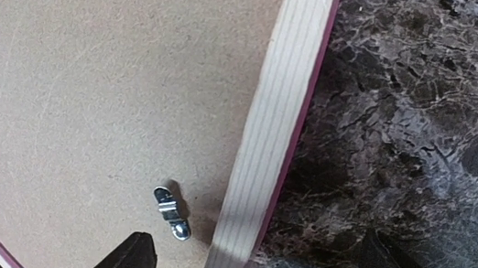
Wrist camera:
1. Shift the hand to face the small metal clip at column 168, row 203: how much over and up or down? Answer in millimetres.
left 33, then up 4
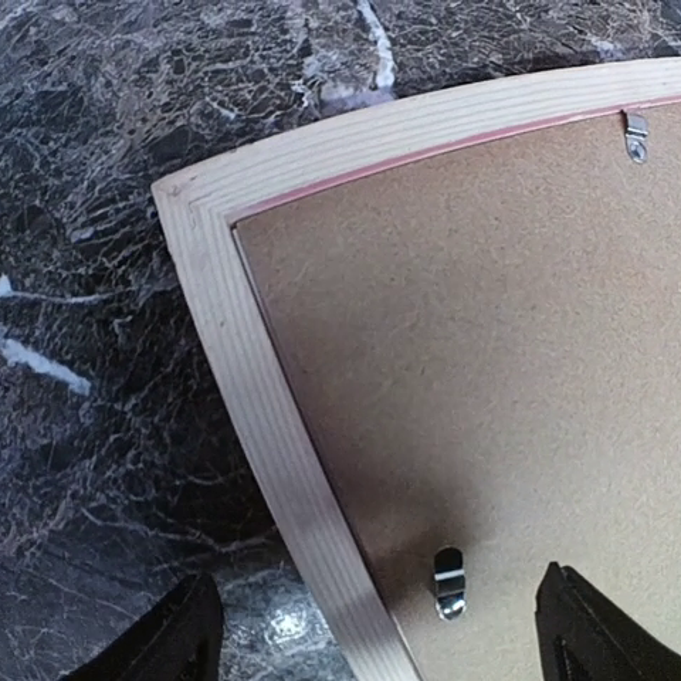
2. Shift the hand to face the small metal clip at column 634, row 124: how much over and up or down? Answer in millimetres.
right 80, then up 98
